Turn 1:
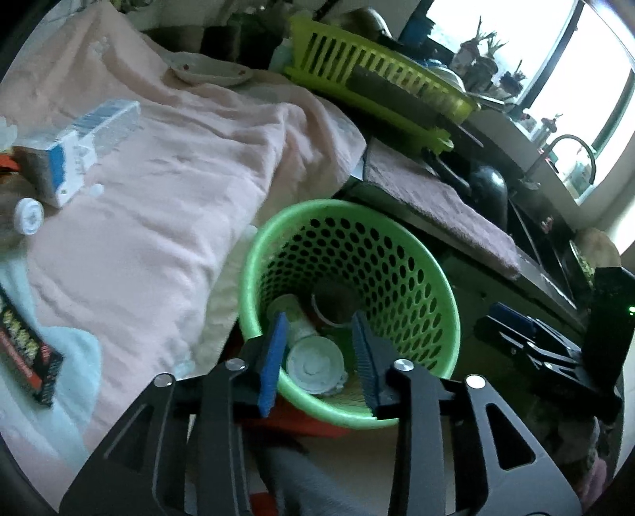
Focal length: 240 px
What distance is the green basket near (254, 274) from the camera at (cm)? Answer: 22.0
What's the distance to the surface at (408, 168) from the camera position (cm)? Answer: 39.3
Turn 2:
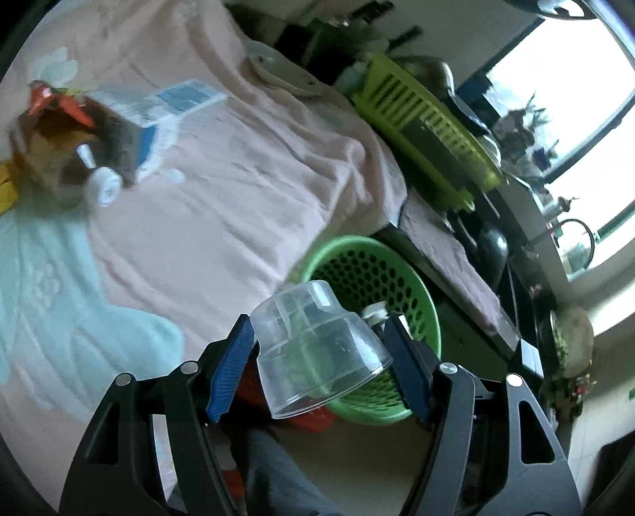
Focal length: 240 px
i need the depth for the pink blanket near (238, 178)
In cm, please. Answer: 24.7
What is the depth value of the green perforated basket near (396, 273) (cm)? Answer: 40.7
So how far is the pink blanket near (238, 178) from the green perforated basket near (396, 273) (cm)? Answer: 29.7
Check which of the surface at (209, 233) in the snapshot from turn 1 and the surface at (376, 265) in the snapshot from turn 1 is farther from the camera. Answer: surface at (376, 265) in the snapshot from turn 1
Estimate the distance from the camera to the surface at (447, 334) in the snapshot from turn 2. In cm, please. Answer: 51.2
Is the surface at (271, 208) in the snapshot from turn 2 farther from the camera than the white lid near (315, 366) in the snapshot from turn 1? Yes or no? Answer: No.
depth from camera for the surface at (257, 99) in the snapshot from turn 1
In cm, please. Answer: 35.3
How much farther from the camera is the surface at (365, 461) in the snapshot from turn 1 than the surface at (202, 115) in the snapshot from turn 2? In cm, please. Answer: 26.5
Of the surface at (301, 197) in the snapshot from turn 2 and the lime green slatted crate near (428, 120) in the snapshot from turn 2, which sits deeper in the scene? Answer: lime green slatted crate near (428, 120) in the snapshot from turn 2
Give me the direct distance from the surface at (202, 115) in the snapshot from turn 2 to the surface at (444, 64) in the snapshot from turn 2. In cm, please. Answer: 51.3
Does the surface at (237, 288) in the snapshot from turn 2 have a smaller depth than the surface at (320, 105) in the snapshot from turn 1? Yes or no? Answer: Yes.
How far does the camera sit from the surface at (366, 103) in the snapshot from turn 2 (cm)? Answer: 44.8
